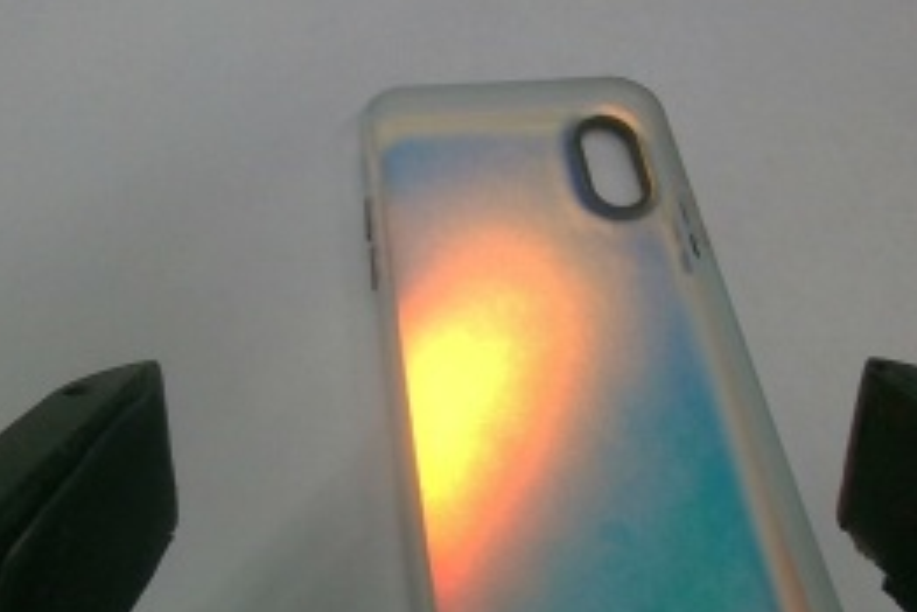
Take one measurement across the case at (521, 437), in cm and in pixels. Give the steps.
Real size: about 7.8 cm
Opposite edges: (393, 459), (759, 397)
Size in the image = sqrt((759 - 393)^2 + (459 - 397)^2) = 371 px
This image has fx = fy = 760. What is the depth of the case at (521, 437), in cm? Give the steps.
Distance from the camera = focal length * real size / size in the image = 760 * 7.8 / 371 = 16.0 cm
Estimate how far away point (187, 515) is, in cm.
14.1
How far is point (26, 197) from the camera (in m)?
0.172
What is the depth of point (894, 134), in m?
0.203
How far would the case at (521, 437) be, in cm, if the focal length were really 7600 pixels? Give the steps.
Distance from the camera = focal length * real size / size in the image = 7600 * 7.8 / 371 = 159.8 cm
